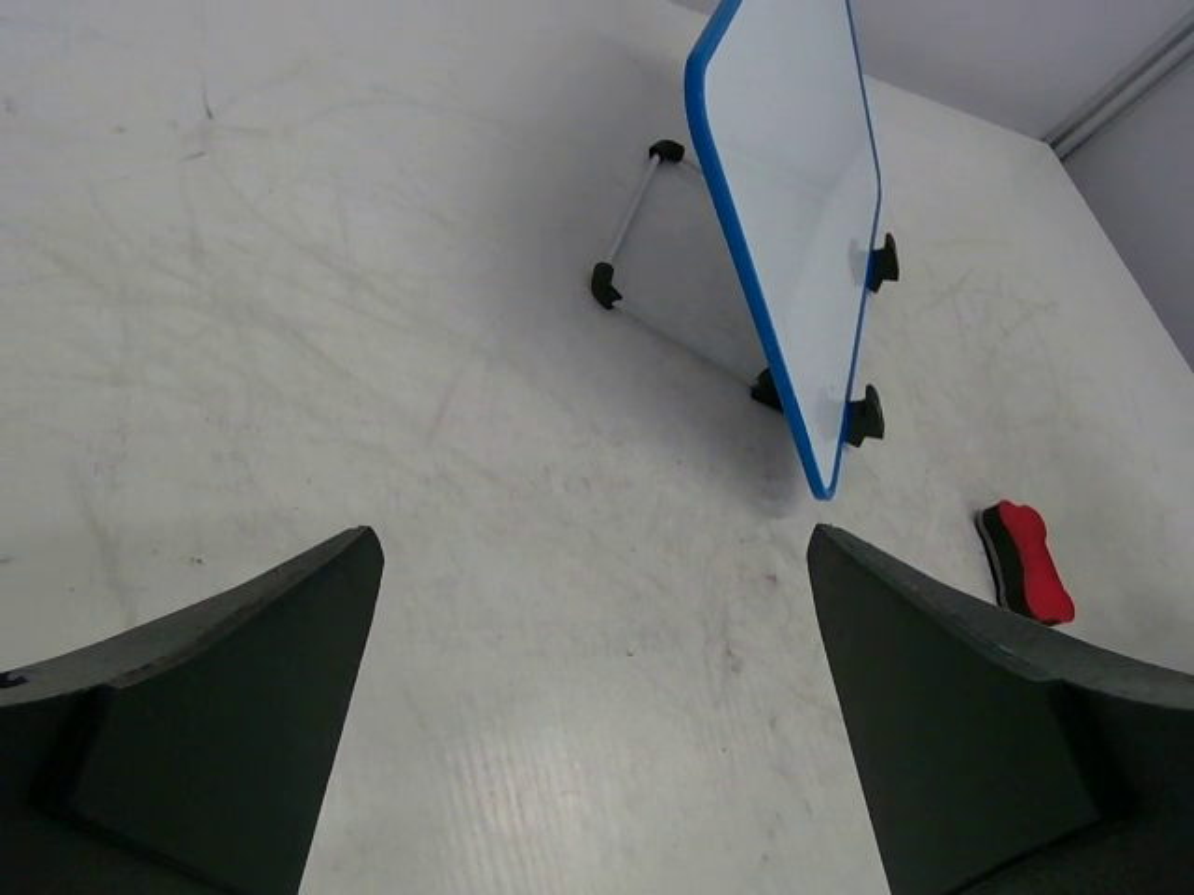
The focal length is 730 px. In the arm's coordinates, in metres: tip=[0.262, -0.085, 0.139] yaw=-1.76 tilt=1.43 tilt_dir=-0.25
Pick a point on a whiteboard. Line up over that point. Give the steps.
Whiteboard: at (773, 75)
Where the gripper would land: (436, 687)
Offset right in the image ≈ 0.081 m
Offset up in the image ≈ 0.225 m
Image right, in the arm's axes = (cos(yaw), sin(yaw)) = (cos(-1.76), sin(-1.76)) = (-0.188, -0.982)
Image up, in the arm's axes = (-sin(yaw), cos(yaw)) = (0.982, -0.188)
Move = offset right × image right + offset up × image up = 0.081 × (-0.188, -0.982) + 0.225 × (0.982, -0.188) = (0.206, -0.122) m
New position = tip + move = (0.262, -0.085) + (0.206, -0.122) = (0.468, -0.207) m
Length of the move = √(0.206² + (-0.122)²) = 0.239 m
Lined up to begin with (within 0.02 m)? 0.239 ≥ 0.02, so no
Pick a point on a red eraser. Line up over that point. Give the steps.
Red eraser: at (1030, 588)
Where the gripper would land: (436, 687)
Offset right in the image ≈ 0.320 m
Offset up in the image ≈ 0.084 m
Image right, in the arm's axes = (cos(yaw), sin(yaw)) = (cos(-1.76), sin(-1.76)) = (-0.188, -0.982)
Image up, in the arm's axes = (-sin(yaw), cos(yaw)) = (0.982, -0.188)
Move = offset right × image right + offset up × image up = 0.320 × (-0.188, -0.982) + 0.084 × (0.982, -0.188) = (0.022, -0.330) m
New position = tip + move = (0.262, -0.085) + (0.022, -0.330) = (0.284, -0.415) m
Length of the move = √(0.022² + (-0.330)²) = 0.331 m
Lined up to begin with (within 0.02 m)? 0.331 ≥ 0.02, so no
